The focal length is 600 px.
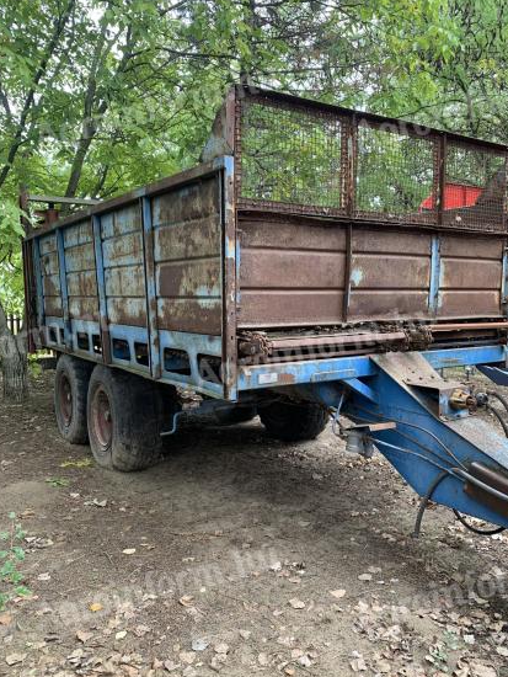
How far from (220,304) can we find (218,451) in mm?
2966

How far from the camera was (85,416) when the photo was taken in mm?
6377

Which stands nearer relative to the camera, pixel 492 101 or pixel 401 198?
pixel 401 198

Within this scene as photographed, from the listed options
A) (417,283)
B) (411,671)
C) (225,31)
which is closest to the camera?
(411,671)

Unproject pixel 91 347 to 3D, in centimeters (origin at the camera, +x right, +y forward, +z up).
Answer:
(-156, 580, -9)

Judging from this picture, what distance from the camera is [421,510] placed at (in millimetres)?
3512

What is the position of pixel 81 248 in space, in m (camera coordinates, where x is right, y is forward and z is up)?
(-1.66, 5.86, 0.87)

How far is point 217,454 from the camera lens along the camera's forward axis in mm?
6020

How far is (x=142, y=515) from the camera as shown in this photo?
183 inches

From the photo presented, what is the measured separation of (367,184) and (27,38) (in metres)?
5.40

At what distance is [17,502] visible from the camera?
4.91m

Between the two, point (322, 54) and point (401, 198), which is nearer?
point (401, 198)

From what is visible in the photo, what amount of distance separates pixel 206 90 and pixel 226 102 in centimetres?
445

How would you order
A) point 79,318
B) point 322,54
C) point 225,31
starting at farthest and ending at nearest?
point 322,54 → point 225,31 → point 79,318

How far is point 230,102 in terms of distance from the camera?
133 inches

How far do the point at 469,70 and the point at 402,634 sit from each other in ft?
34.7

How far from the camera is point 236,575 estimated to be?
364 centimetres

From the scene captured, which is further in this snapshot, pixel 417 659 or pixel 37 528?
pixel 37 528

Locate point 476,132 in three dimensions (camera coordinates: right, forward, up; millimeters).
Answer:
(4186, 11339, 3871)

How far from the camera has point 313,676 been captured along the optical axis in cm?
271

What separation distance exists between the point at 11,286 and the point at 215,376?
1045 centimetres

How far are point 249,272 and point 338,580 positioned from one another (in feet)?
6.25

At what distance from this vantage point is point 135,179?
9.17 m
